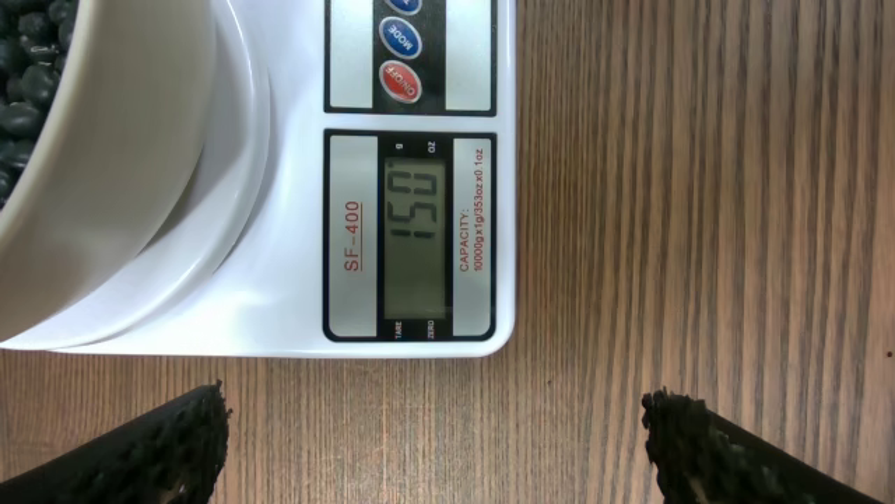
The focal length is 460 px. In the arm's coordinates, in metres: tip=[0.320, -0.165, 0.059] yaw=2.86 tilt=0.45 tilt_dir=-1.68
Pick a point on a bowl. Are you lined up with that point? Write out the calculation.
Bowl: pixel (101, 186)
Spot straight below the gripper: (460, 354)
Error right in the image ≈ -0.058 m
Error up in the image ≈ 0.045 m
Image right, in the arm's axes = (cos(yaw), sin(yaw)) = (cos(2.86), sin(2.86)) = (-0.961, 0.278)
Image up, in the arm's axes = (-sin(yaw), cos(yaw)) = (-0.278, -0.961)
Move = error right * image right + error up * image up = -0.058 * (-0.961, 0.278) + 0.045 * (-0.278, -0.961) = (0.043, -0.059) m
Target = tip + move = (0.320, -0.165) + (0.043, -0.059) = (0.363, -0.224) m
Length of the move = sqrt(0.043^2 + (-0.059)^2) = 0.073 m
Lined up (within 0.02 m)? 0.073 >= 0.02, so no
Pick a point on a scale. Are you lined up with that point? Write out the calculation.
Scale: pixel (330, 251)
Spot straight below the gripper: (460, 354)
Error right in the image ≈ -0.041 m
Error up in the image ≈ 0.033 m
Image right, in the arm's axes = (cos(yaw), sin(yaw)) = (cos(2.86), sin(2.86)) = (-0.961, 0.278)
Image up, in the arm's axes = (-sin(yaw), cos(yaw)) = (-0.278, -0.961)
Move = error right * image right + error up * image up = -0.041 * (-0.961, 0.278) + 0.033 * (-0.278, -0.961) = (0.030, -0.043) m
Target = tip + move = (0.320, -0.165) + (0.030, -0.043) = (0.350, -0.208) m
Length of the move = sqrt(0.030^2 + (-0.043)^2) = 0.052 m
Lined up (within 0.02 m)? 0.052 >= 0.02, so no
